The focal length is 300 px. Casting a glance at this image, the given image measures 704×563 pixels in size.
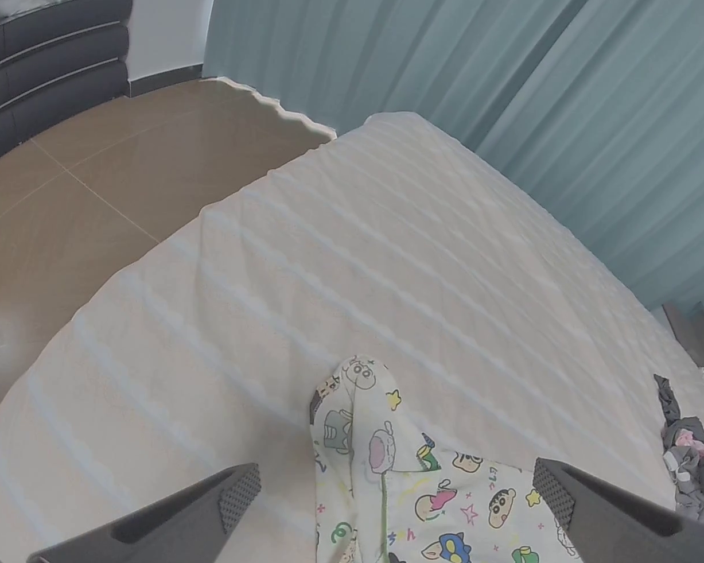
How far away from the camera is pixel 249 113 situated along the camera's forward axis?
1511 millimetres

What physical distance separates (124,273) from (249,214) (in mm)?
187

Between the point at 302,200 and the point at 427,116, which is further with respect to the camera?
the point at 427,116

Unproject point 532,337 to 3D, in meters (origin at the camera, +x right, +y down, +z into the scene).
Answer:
(0.327, 0.097, 0.471)

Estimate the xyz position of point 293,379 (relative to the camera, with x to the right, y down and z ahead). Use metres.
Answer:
(-0.063, 0.101, 0.302)

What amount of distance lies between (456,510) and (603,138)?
53.44 inches

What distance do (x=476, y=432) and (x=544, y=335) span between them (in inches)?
11.28

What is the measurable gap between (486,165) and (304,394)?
3.216 ft

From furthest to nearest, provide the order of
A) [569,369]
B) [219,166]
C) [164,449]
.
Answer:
1. [219,166]
2. [569,369]
3. [164,449]

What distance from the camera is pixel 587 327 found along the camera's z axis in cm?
57.2

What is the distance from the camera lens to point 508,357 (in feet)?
1.382

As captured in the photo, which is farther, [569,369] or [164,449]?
[569,369]

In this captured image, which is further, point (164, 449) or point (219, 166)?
point (219, 166)

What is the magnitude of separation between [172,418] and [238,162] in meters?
1.214

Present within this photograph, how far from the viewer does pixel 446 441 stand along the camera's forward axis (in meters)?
0.306

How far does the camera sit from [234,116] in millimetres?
1447

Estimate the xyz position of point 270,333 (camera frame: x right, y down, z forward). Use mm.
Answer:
(-92, 56, 326)

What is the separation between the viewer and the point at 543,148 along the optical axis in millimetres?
1032

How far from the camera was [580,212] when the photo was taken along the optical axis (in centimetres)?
108.1

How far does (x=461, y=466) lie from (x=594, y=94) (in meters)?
1.331

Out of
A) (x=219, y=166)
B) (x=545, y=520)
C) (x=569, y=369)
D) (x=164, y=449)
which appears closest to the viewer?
(x=164, y=449)

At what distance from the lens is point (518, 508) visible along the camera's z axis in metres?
0.268

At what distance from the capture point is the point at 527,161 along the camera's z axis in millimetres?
1096
